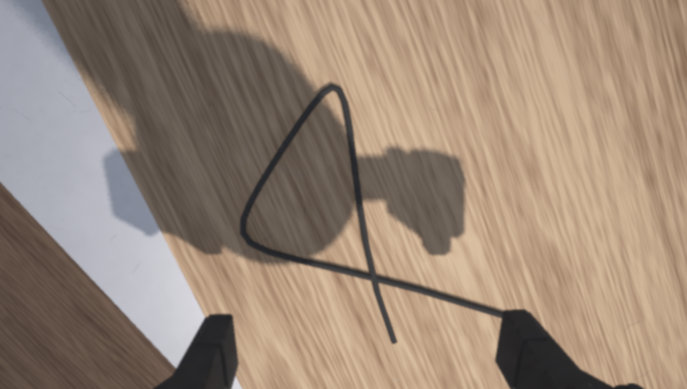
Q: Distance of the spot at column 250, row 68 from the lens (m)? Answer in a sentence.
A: The camera sees the spot at column 250, row 68 at a depth of 0.182 m.
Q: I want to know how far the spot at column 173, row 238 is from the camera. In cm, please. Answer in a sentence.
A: Measured from the camera, the spot at column 173, row 238 is 20.1 cm away.
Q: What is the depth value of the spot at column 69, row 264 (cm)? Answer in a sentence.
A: From the lens, the spot at column 69, row 264 is about 104.3 cm away.
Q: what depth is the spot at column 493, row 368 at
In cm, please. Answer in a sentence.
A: The spot at column 493, row 368 appears at a camera distance of 22.1 cm.
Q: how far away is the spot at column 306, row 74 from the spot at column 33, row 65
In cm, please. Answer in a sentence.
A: A string stretched from the spot at column 33, row 65 to the spot at column 306, row 74 would measure 14.0 cm.
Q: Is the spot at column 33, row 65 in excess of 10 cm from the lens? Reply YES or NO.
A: YES
